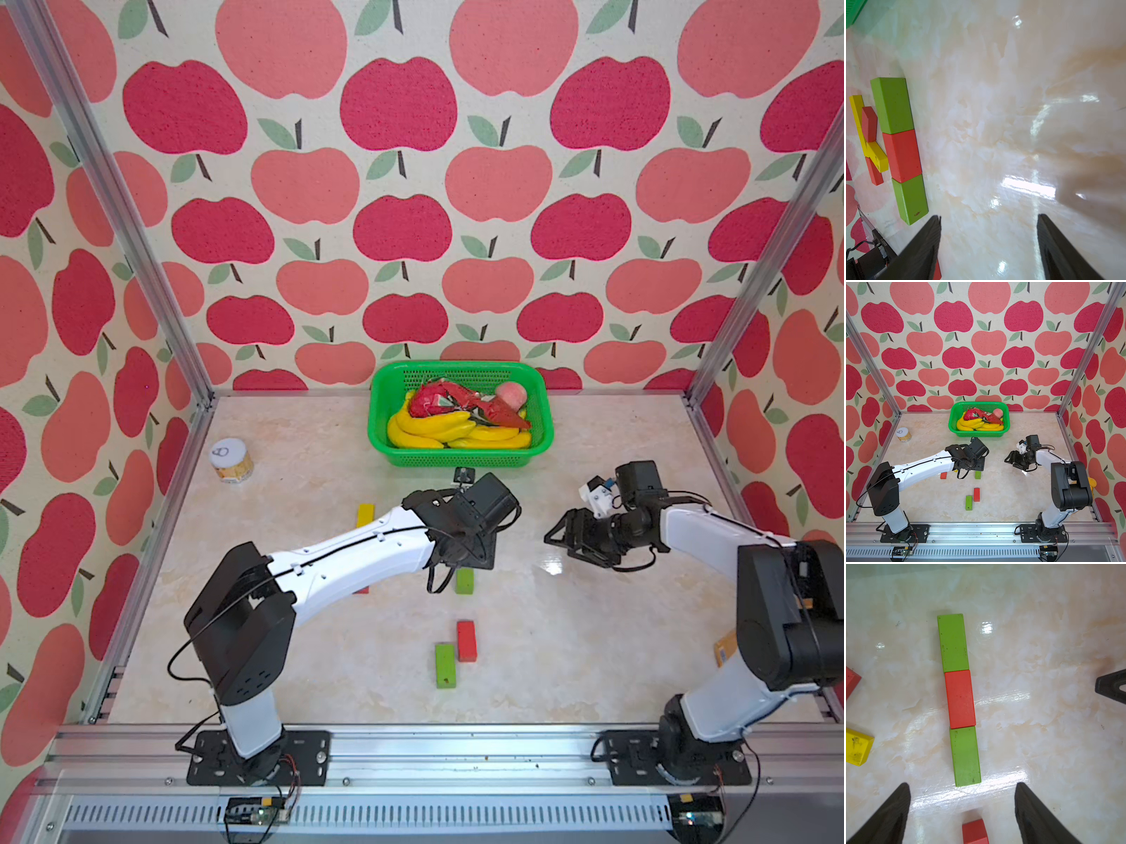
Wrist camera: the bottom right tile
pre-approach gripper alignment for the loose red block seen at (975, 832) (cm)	1 right, then 12 down
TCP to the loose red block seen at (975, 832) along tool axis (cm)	4
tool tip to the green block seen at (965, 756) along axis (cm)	7
